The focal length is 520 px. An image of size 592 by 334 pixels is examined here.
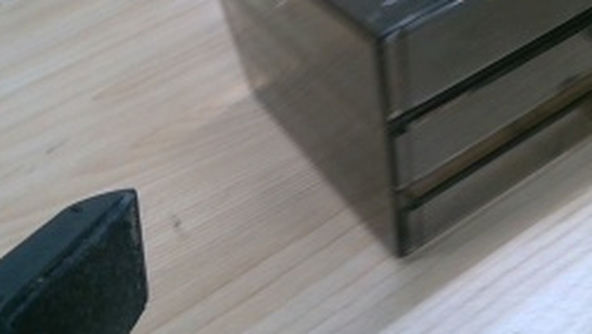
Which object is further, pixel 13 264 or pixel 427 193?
pixel 427 193

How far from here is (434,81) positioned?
5.78 inches

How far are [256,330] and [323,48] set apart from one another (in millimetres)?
106

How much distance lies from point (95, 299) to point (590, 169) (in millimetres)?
206

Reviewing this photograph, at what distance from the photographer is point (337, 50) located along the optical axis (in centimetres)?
15.0

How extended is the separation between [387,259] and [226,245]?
0.069 m

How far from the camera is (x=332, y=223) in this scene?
218 mm

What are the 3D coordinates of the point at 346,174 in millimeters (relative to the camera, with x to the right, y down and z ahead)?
(20, 3, 204)

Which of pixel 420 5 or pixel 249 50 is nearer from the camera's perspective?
pixel 420 5

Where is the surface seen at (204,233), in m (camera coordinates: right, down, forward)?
(-0.040, 0.029, 0.227)

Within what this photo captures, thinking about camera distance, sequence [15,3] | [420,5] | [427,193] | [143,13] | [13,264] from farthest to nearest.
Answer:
[15,3] > [143,13] > [427,193] > [420,5] > [13,264]

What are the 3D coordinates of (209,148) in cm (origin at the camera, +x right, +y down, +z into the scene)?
(-4.3, -0.9, 26.2)

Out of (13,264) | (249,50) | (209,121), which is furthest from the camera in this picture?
(209,121)

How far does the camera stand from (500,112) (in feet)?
0.570

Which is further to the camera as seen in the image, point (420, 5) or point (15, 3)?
point (15, 3)

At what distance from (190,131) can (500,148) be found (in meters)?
0.157

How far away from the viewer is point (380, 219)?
0.634 feet

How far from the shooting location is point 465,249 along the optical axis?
7.85 inches

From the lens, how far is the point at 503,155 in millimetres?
189

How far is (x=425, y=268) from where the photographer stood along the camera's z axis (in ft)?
0.646

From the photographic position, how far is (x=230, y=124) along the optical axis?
27.1 centimetres

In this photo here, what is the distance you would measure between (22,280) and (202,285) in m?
0.150

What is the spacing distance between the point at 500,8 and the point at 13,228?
233mm
